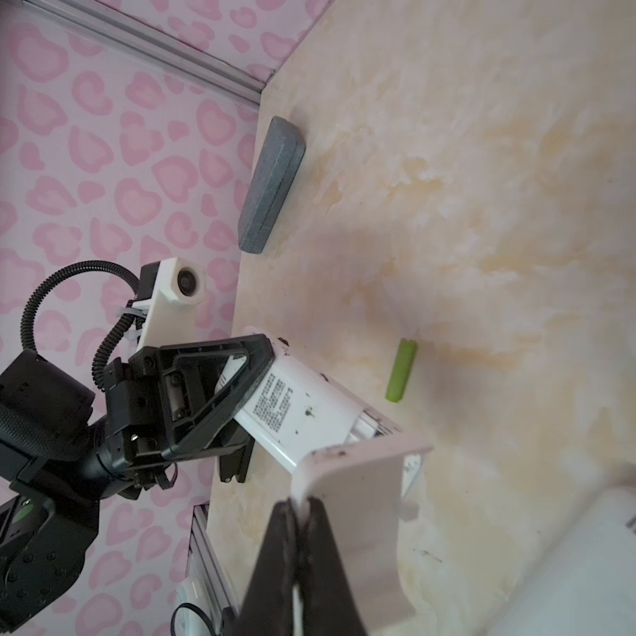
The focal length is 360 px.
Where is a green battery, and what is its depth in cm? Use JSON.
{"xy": [409, 347], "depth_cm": 25.1}
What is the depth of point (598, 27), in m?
0.17
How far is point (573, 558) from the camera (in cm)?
14.8
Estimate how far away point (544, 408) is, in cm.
17.4
